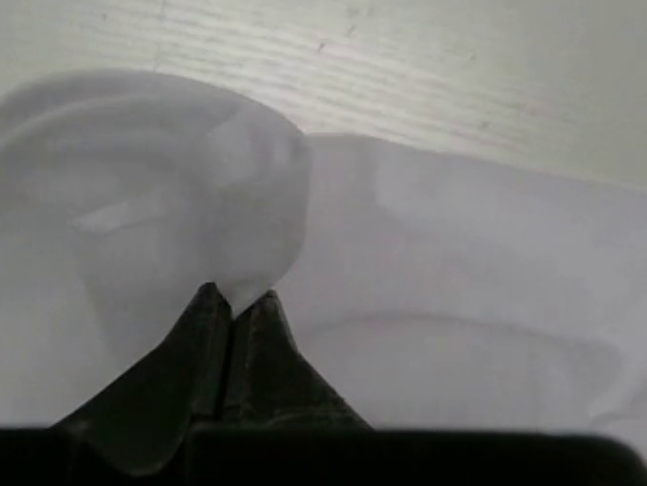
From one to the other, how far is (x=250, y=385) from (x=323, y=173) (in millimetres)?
211

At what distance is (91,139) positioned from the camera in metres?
0.274

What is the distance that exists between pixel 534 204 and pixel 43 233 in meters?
0.192

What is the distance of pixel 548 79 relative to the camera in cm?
31.0

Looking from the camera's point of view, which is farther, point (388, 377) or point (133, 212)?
point (388, 377)

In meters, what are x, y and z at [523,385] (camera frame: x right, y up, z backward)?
(0.079, -0.056, -0.308)

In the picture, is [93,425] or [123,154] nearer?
[93,425]

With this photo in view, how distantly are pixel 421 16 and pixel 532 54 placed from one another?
0.157 feet

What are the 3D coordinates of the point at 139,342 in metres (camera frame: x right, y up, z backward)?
(-0.066, -0.035, -0.265)

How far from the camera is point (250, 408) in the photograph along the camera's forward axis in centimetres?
8.7

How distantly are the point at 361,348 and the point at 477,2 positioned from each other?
0.145m

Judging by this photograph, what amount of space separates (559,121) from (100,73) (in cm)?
18.5

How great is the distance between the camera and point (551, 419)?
30.7 cm

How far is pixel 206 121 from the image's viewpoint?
0.282m

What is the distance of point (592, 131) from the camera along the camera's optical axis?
314 mm

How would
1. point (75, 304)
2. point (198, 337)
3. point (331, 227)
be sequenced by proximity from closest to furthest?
point (198, 337)
point (75, 304)
point (331, 227)

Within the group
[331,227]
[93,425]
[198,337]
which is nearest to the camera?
[93,425]

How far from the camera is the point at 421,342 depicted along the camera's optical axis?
306mm

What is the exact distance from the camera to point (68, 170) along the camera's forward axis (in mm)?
274

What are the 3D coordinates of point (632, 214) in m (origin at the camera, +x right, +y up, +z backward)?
(0.126, 0.012, -0.318)

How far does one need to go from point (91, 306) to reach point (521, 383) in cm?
17.0

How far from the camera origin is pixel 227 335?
11.5 cm

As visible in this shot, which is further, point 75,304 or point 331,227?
point 331,227
